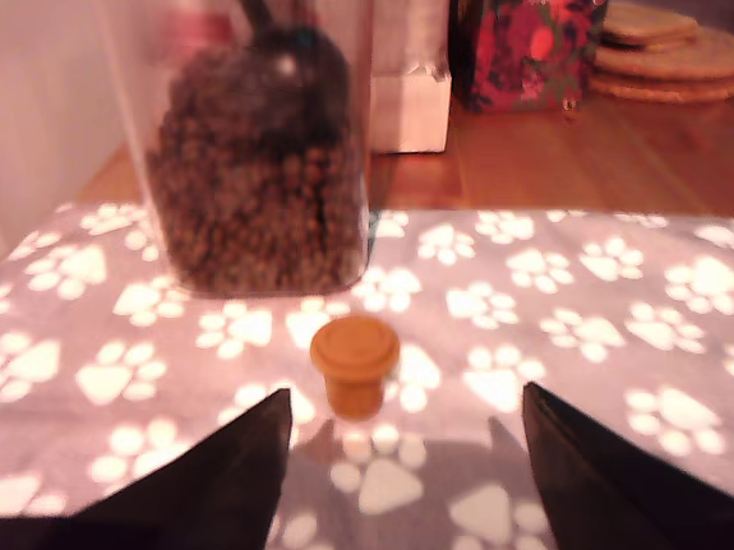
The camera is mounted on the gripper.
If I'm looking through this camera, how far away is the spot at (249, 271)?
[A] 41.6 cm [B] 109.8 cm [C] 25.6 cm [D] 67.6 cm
[C] 25.6 cm

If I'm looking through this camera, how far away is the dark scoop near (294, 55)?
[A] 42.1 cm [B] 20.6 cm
[B] 20.6 cm

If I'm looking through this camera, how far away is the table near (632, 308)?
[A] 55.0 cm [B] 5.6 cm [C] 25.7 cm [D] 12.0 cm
[C] 25.7 cm

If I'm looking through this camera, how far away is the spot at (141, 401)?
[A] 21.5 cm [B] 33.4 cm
[A] 21.5 cm

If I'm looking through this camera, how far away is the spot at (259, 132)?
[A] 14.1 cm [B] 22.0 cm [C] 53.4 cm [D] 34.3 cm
[B] 22.0 cm

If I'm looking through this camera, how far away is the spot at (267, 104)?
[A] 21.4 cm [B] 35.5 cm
[A] 21.4 cm

